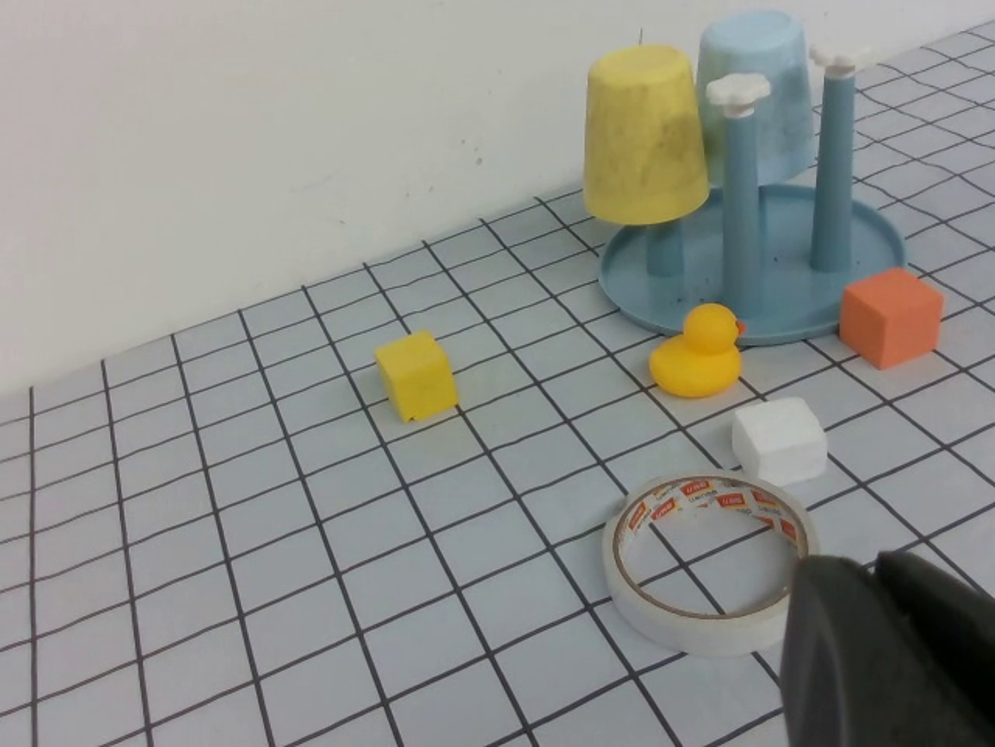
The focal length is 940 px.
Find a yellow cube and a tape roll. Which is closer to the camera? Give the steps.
Yellow cube: pixel (415, 372), depth ≈ 52.5 cm
Tape roll: pixel (743, 631), depth ≈ 37.8 cm
Comparison: 37.8 < 52.5
Closer to the camera: tape roll
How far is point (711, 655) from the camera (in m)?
0.387
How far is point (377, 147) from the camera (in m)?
0.666
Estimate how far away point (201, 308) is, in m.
0.670
